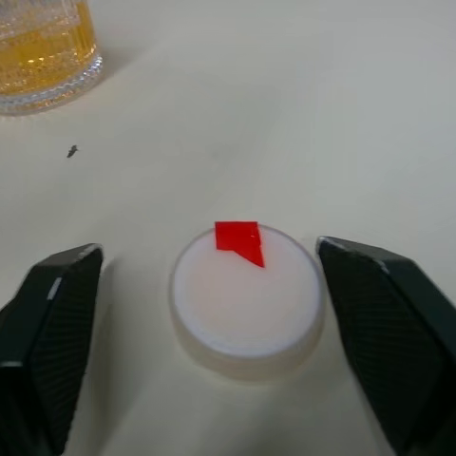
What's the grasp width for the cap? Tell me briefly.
The width of the cap is 3.7 cm.
